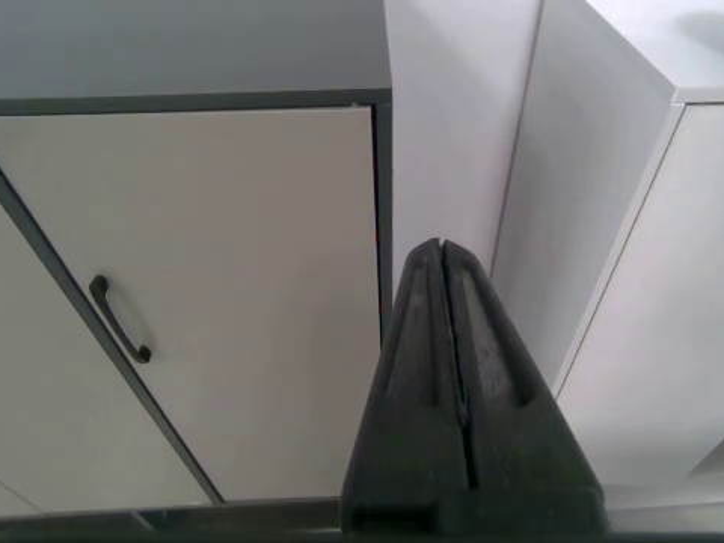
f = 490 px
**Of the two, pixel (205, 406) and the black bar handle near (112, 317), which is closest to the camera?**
The black bar handle near (112, 317), it seems.

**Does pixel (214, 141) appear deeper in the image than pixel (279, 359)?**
No.

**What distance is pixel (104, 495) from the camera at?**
Depth: 73.8 cm.

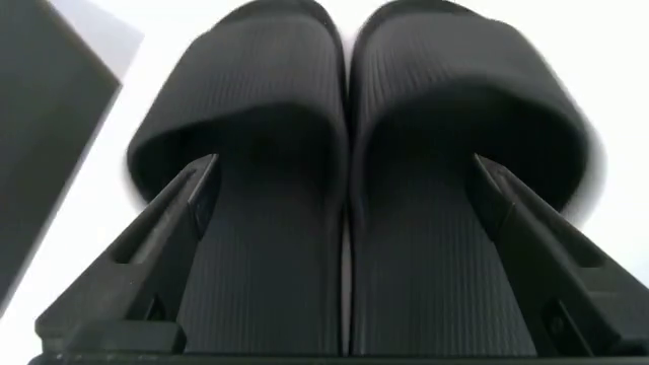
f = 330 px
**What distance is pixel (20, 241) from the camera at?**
Depth: 37.8 cm.

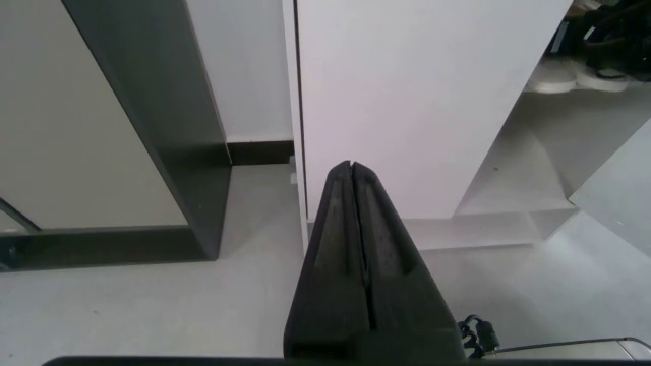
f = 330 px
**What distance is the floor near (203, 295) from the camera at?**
Depth: 68.2 cm.

